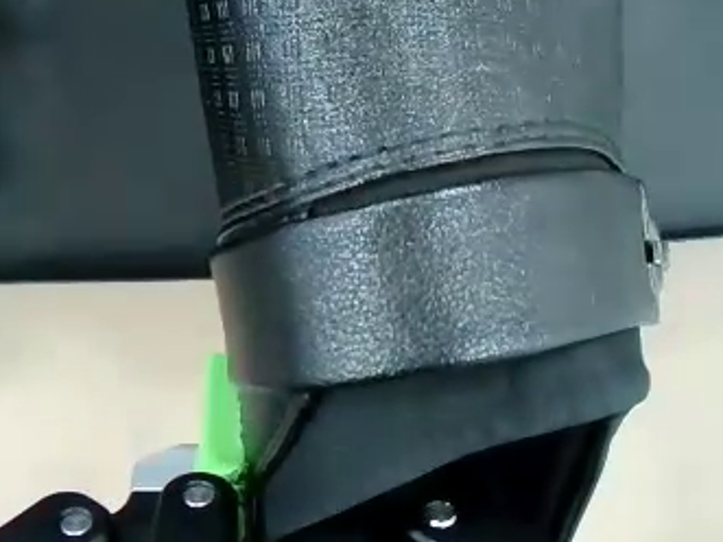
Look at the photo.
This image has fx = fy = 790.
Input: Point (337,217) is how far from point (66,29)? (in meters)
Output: 0.184
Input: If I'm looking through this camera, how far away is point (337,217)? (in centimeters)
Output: 9.2
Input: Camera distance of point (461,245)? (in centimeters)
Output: 9.1
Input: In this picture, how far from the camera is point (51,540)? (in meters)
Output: 0.096
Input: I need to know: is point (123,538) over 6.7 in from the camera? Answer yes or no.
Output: No
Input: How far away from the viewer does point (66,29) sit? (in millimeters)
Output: 234
